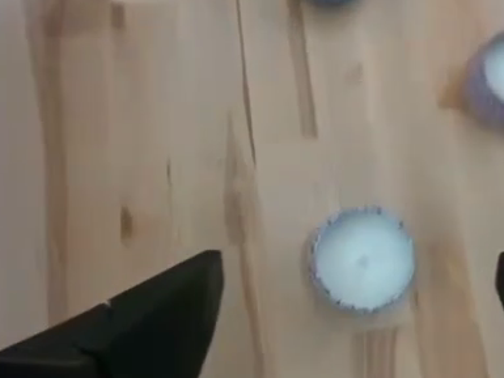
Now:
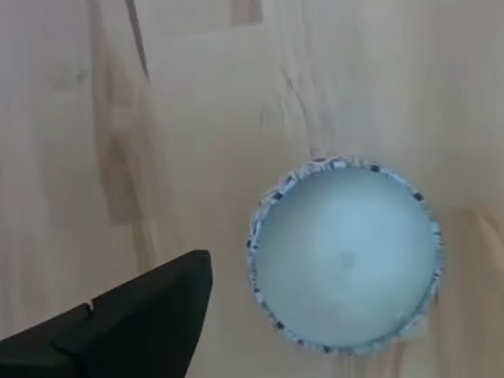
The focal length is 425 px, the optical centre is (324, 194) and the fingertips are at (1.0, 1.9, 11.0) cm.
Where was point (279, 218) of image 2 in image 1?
[327, 237]
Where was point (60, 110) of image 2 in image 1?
[207, 178]
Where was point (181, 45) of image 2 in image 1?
[274, 146]
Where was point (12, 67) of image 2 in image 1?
[184, 153]
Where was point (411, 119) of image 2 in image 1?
[400, 193]
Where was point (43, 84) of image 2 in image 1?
[199, 163]
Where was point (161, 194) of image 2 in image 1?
[257, 227]
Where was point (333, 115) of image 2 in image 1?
[355, 190]
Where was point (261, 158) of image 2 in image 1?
[313, 211]
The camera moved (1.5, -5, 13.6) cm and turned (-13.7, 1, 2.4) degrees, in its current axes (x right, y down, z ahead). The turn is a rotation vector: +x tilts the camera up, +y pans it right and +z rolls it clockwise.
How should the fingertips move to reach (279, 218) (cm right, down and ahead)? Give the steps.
In image 1: (327, 237)
Lens distortion: small
With the camera's turn undone = (327, 237) rotated by (13.7, -1, -2.4) degrees = (319, 135)
Parallax in y = 135 - 218 = -83 px
Pixels from centre = 135 - 194 = -59 px
Depth = (focal length * move down - pixels from centre * move ahead) / parallax = (425 * (-5) - (-59) * 13.6) / (-83) = (-2125 - (-802.4)) / (-83) = -1322.6 / (-83) = 15.9 cm
Right of the camera = (x - centre x) * depth / focal length = (279 - 324) * 15.9 / 425 = -1.7 cm
Down from the camera = (y - centre y) * depth / focal length = (218 - 194) * 15.9 / 425 = 0.9 cm
Offset = (right, down, depth) - fingertips = (-1.7, 0.9, 15.9) - (1.0, 1.9, 11.0) = (-2.7, -1.0, 4.9) cm
Between the fingers? no
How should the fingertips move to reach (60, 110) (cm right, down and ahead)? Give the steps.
In image 1: (207, 178)
Lens distortion: small
With the camera's turn undone = (207, 178) rotated by (13.7, -1, -2.4) degrees = (192, 78)
Parallax in x = 192 - 60 = 132 px
Pixels from centre = 192 - 324 = -132 px
Depth = (focal length * move right - pixels from centre * move ahead) / parallax = (425 * 1.5 - (-132) * 13.6) / 132 = (637.5 - (-1795.2)) / 132 = 2432.7 / 132 = 18.4 cm
Right of the camera = (x - centre x) * depth / focal length = (60 - 324) * 18.4 / 425 = -11.4 cm
Down from the camera = (y - centre y) * depth / focal length = (110 - 194) * 18.4 / 425 = -3.6 cm
Offset = (right, down, depth) - fingertips = (-11.4, -3.6, 18.4) - (1.0, 1.9, 11.0) = (-12.4, -5.5, 7.4) cm
Between the fingers? no
